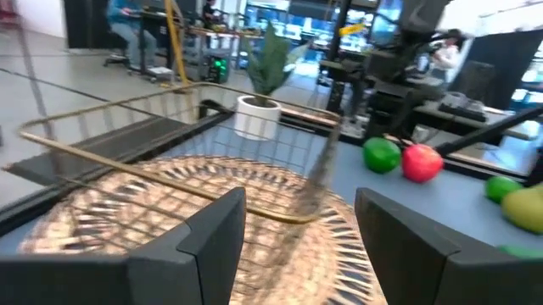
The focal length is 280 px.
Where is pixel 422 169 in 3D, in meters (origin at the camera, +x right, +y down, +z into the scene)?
(0.282, 0.026, 0.520)

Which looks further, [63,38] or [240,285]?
[63,38]

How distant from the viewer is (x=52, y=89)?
290.1 cm

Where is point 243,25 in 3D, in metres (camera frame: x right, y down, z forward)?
(-0.471, -2.049, 4.324)

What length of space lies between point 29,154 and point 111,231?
211.4 cm

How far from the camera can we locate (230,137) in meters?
0.577

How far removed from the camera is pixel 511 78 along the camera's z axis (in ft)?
8.743

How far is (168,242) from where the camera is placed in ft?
0.211

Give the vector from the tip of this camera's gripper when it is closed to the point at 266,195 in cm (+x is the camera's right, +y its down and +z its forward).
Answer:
(-2.0, 3.9, 28.8)

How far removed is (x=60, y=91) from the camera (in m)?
2.924

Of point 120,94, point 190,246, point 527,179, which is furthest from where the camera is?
point 120,94

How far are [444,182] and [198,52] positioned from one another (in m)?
4.365

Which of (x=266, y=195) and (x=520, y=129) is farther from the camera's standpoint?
(x=520, y=129)

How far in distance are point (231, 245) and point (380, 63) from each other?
450mm

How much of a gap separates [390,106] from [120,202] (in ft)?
1.892

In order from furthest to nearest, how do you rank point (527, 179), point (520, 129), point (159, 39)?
point (159, 39)
point (520, 129)
point (527, 179)

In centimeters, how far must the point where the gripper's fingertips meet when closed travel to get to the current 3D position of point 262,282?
18.0

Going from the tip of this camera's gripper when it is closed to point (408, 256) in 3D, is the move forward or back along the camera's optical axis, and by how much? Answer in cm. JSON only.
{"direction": "back", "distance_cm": 3.9}

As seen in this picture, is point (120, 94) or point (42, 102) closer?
point (42, 102)

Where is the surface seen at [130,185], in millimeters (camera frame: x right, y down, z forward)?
(-186, 39, 355)

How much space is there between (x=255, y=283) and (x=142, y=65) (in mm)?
4540

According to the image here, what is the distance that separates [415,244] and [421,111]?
1.092 meters

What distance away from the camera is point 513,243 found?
1.337 ft

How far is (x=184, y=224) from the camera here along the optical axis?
74 mm

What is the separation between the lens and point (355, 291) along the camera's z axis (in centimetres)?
27.0

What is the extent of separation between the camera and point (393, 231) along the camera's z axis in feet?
0.252

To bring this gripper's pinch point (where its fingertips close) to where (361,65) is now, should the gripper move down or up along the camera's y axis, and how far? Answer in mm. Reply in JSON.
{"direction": "up", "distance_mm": 188}
